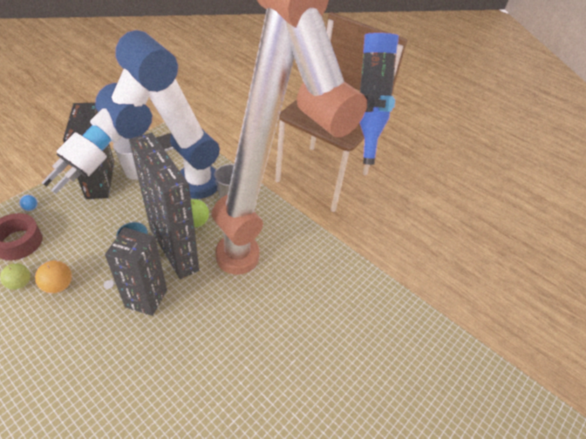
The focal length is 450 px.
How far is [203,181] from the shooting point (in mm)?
1256

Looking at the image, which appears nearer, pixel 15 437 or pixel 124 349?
pixel 15 437

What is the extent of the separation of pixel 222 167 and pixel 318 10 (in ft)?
1.960

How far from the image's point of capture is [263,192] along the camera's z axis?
1.309 metres

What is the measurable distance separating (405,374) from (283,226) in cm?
48.5

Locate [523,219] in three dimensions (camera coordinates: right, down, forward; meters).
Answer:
(1.304, -0.003, 2.593)

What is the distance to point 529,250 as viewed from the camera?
243.9 centimetres

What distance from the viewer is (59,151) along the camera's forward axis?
981 mm

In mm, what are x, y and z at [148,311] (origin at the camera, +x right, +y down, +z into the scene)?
(-326, 207, 1000)

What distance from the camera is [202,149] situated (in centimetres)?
115.2

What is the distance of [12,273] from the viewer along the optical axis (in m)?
0.992

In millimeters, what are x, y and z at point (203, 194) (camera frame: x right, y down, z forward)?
(-253, -70, 1256)

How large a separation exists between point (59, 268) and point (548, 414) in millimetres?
1101

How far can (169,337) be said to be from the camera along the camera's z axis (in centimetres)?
98.4

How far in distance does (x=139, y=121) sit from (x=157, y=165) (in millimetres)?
178

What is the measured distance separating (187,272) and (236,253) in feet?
0.423

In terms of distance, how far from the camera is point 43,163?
100.95 inches

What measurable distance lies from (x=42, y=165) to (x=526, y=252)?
2.740m

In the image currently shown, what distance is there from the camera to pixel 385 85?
3.438 feet
